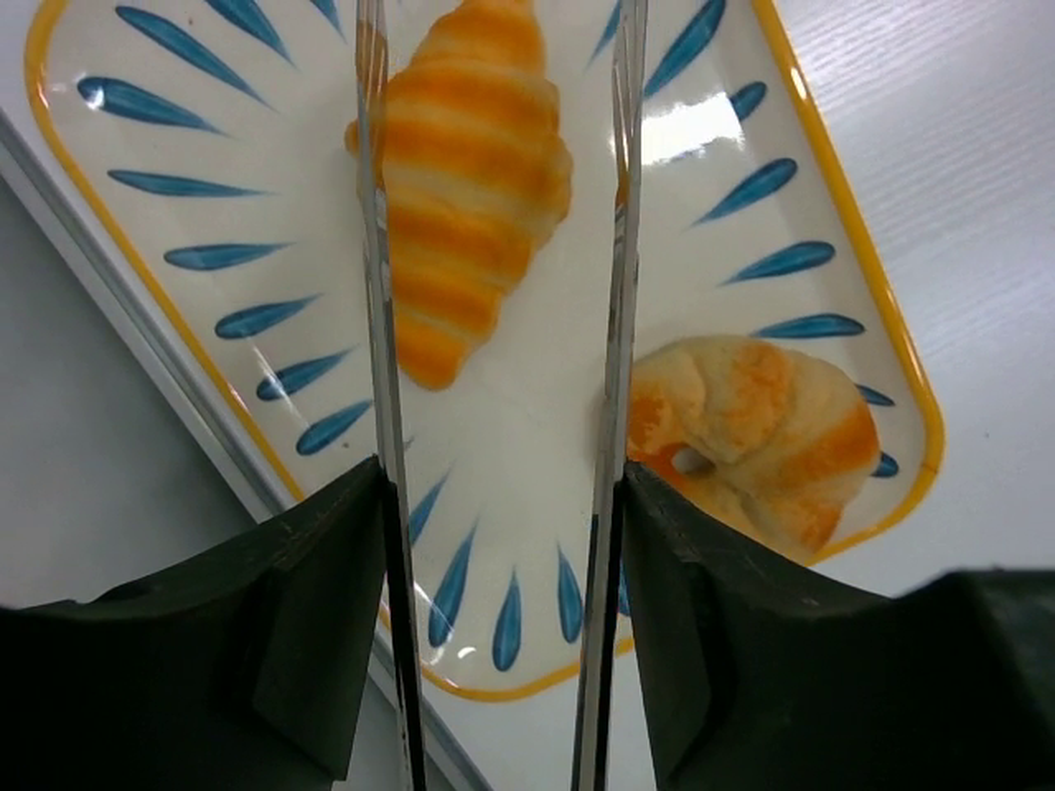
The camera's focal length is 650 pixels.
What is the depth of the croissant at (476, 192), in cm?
23.3
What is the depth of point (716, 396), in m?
0.249
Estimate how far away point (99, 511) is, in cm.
28.5
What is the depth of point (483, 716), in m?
0.334
